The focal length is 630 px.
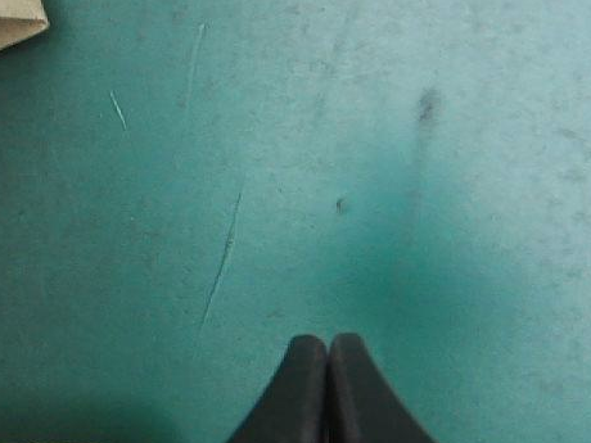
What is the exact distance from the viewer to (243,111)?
19.3 cm

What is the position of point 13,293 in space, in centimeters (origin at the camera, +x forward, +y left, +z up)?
(21.1, 9.1, -2.3)

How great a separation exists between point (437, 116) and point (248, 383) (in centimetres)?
10.0

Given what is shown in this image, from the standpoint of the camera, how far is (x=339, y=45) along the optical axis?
7.35 inches

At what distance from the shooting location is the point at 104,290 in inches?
8.08

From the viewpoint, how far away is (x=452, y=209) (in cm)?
18.5

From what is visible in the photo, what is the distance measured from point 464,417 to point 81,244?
130 mm

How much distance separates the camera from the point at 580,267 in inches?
7.10

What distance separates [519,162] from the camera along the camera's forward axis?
0.594 feet

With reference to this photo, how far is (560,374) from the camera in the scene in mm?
184

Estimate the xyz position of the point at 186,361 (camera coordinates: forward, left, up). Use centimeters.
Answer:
(20.2, 3.4, -4.4)

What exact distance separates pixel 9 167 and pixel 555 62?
0.17 meters

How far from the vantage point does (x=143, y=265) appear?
7.97 inches

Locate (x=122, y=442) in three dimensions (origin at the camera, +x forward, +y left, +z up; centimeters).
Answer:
(20.8, 5.5, -7.1)

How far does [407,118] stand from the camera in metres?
0.18

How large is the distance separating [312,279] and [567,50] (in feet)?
0.32

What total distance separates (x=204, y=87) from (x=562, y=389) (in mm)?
139

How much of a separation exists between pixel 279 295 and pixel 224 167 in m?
0.04
